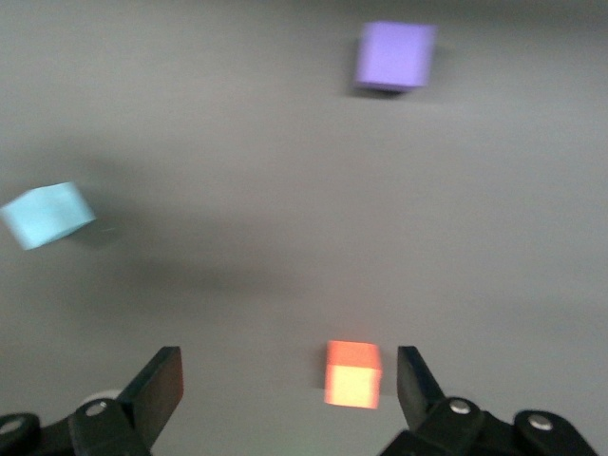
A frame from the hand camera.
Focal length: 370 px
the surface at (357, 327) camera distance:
0.536 meters
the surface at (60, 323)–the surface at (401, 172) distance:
0.568 meters
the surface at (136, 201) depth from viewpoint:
0.516 meters
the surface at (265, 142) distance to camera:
0.481 meters
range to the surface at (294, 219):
0.504 meters
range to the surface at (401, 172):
0.477 meters
